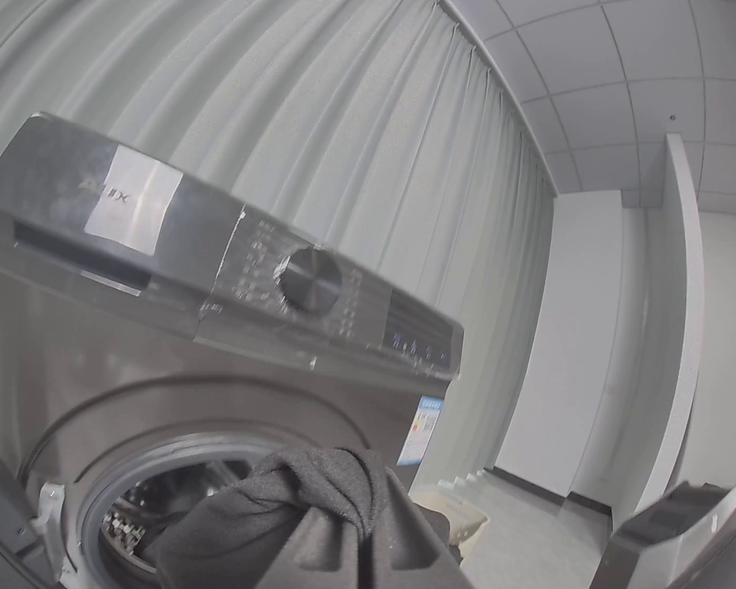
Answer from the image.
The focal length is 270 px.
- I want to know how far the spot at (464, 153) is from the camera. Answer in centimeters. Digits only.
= 139.4
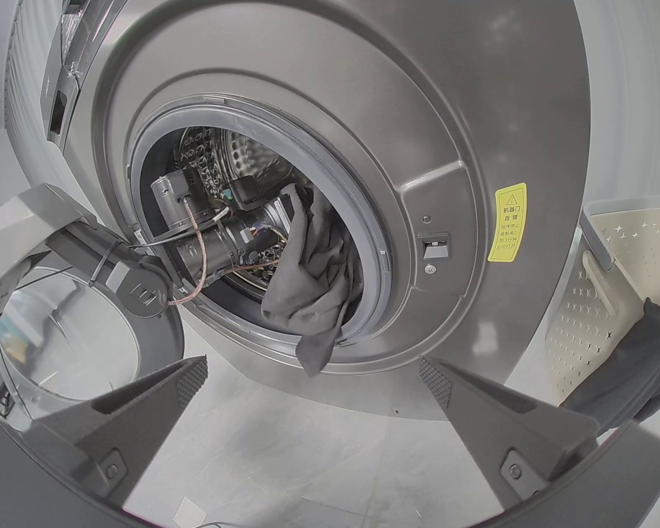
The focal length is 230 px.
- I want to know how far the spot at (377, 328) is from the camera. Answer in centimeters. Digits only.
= 23.8
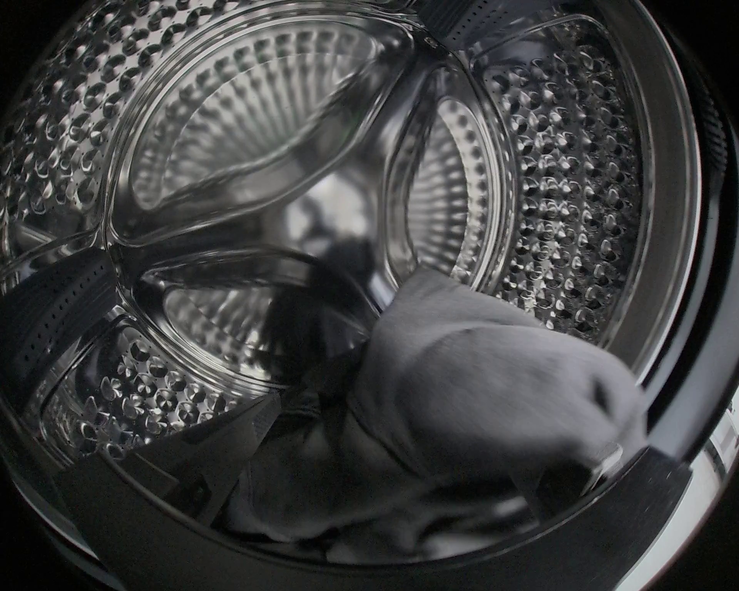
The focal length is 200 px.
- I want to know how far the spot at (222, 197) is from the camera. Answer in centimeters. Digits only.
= 13.7
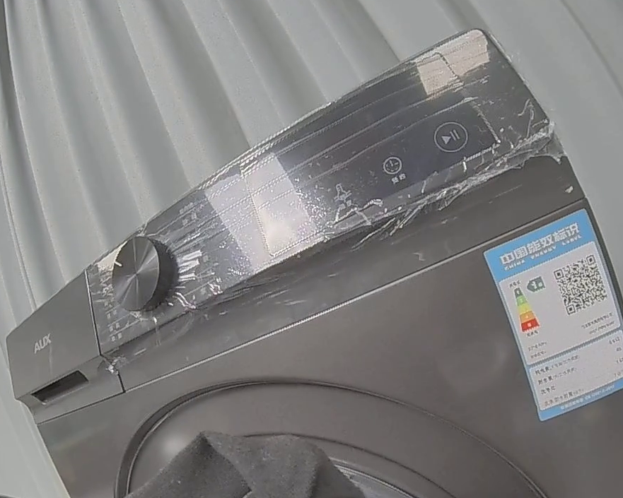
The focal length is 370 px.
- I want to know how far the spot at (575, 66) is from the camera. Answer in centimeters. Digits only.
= 64.7
